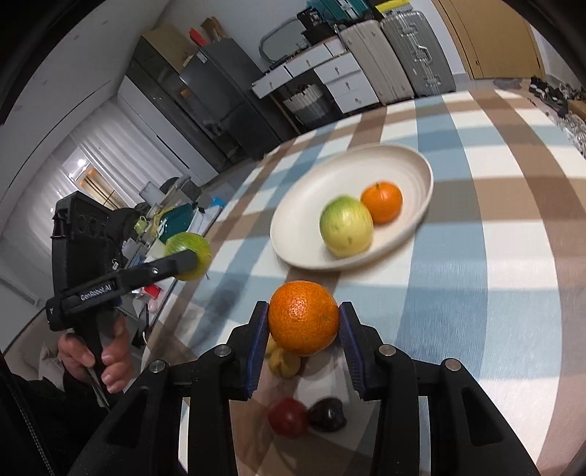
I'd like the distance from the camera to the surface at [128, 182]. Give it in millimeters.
Around 2492 millimeters.
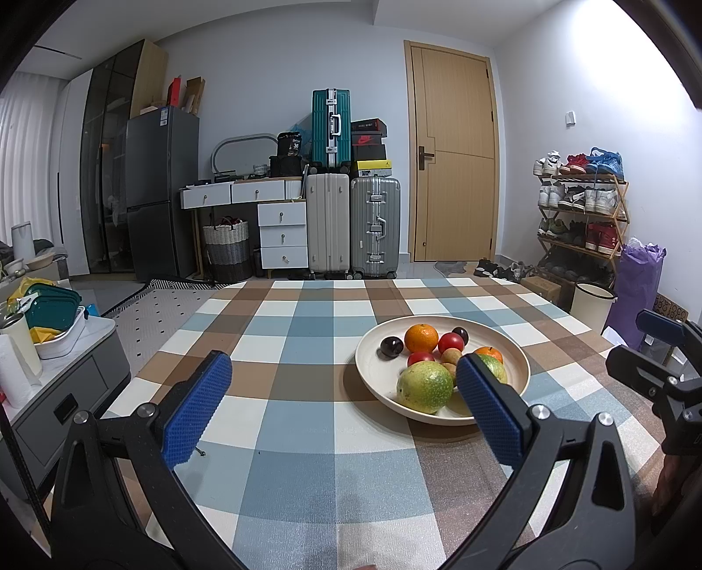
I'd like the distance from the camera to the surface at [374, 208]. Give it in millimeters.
Around 1779 millimeters.
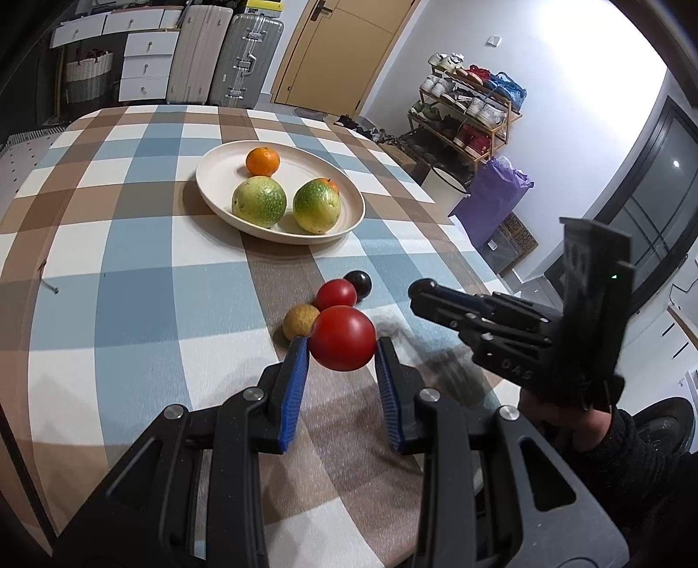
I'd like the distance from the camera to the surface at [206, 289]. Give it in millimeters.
Around 186 millimeters.
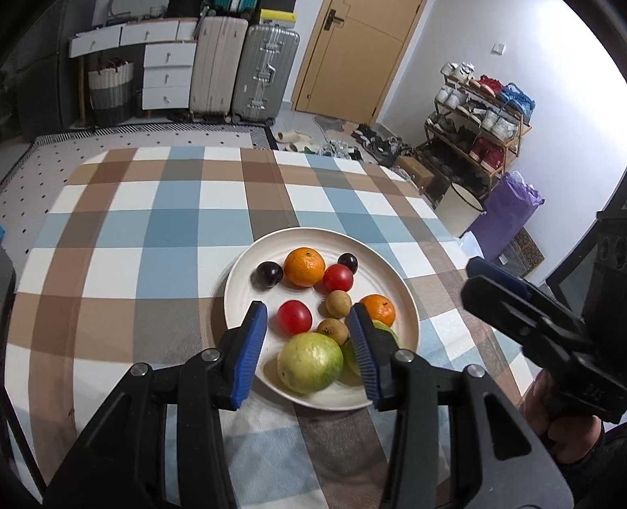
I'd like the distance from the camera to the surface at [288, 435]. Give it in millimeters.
Around 159 millimeters.
